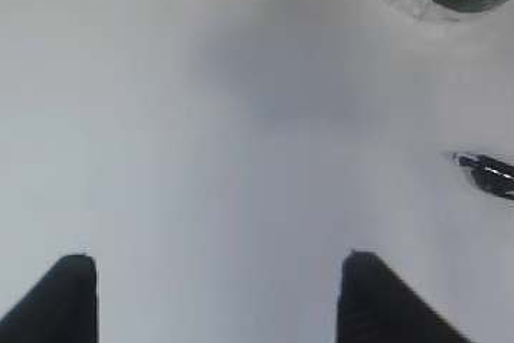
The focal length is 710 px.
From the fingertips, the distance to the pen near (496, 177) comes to 0.255 meters.
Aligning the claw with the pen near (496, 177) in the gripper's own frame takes 0.134 meters right and 0.075 meters down.
